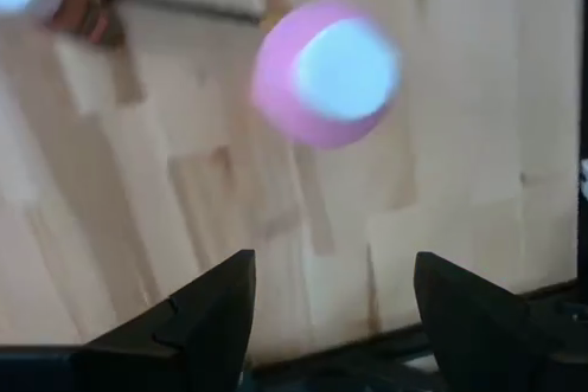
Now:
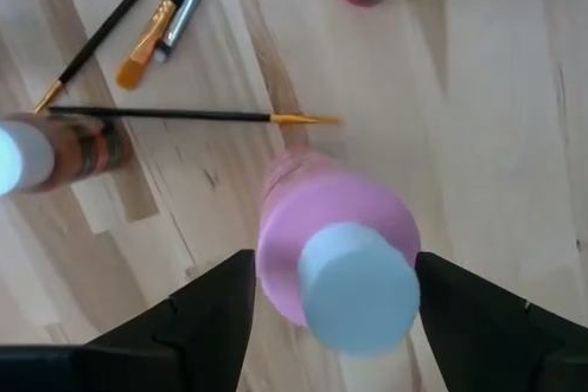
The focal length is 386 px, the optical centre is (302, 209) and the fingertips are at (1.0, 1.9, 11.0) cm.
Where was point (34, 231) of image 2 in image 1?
[20, 104]
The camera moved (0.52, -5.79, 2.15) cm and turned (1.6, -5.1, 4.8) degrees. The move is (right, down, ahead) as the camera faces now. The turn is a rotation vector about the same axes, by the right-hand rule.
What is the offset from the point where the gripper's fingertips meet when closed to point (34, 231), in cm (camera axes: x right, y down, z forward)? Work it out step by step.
Match in image 1: (20, 104)
Lens distortion: small
With the camera's turn undone = (20, 104) rotated by (-1.6, 5.1, -4.8) degrees = (64, 142)
Shift in y = 142 - 231 = -89 px
Pixels from centre = 142 - 209 = -67 px
Depth = (focal length * move down - pixels from centre * move ahead) / shift = (386 * (-5.79) - (-67) * 2.15) / (-89) = (-2234.94 - (-144.05)) / (-89) = -2090.89 / (-89) = 23.5 cm
Right of the camera ≈ -16.5 cm
Down from the camera ≈ 1.4 cm
From the fingertips = (right, down, depth) - fingertips = (-16.5, 1.4, 23.5) - (1.0, 1.9, 11.0) = (-17.5, -0.5, 12.5) cm
Between the fingers? no
